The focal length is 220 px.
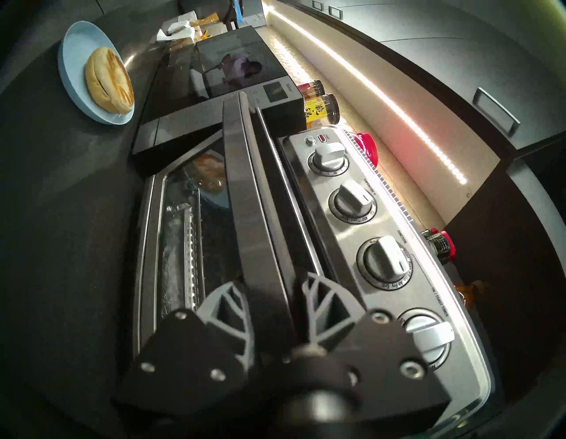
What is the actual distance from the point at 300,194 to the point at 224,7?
1575 mm

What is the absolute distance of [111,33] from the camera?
323mm

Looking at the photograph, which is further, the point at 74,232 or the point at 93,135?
the point at 93,135

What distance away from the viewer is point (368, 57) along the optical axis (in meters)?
0.614

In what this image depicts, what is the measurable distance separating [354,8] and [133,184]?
103.2cm

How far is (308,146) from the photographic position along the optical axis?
0.945ft

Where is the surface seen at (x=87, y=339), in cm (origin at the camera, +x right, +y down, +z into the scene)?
(-18.8, 12.3, 16.6)

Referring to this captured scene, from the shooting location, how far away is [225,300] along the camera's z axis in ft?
0.288

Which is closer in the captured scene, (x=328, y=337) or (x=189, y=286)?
(x=328, y=337)

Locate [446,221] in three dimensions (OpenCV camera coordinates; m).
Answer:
(0.471, 0.019, 0.557)

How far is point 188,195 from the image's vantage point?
0.277 metres

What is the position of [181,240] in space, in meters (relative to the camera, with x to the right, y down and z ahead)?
(-0.114, 0.030, 0.242)

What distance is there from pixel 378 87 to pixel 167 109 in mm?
651

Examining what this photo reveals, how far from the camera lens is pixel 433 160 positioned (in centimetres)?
53.9

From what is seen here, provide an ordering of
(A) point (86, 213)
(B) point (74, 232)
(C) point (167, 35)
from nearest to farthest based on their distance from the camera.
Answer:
(B) point (74, 232), (A) point (86, 213), (C) point (167, 35)

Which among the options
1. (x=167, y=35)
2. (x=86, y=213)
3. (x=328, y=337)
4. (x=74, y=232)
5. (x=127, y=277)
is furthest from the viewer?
(x=167, y=35)

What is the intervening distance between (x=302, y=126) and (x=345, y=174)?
0.144 metres

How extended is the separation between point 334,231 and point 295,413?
0.585 feet

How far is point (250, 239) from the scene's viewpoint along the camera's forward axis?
0.117 meters

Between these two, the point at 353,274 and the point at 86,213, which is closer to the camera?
the point at 353,274

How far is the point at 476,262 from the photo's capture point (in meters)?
0.421

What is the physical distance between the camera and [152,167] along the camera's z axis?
13.56 inches

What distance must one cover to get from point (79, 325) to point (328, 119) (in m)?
0.718
